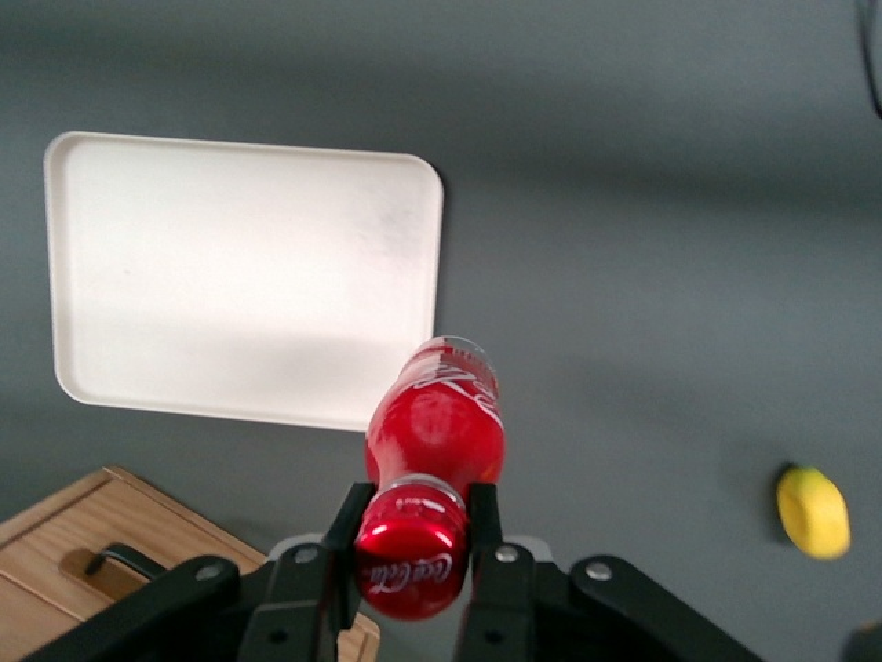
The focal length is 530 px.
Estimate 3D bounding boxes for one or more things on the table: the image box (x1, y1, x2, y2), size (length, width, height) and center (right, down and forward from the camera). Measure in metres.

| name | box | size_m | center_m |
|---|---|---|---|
| yellow lemon | [776, 466, 850, 560] | [0.078, 0.048, 0.046] | [0.358, 0.174, 0.509] |

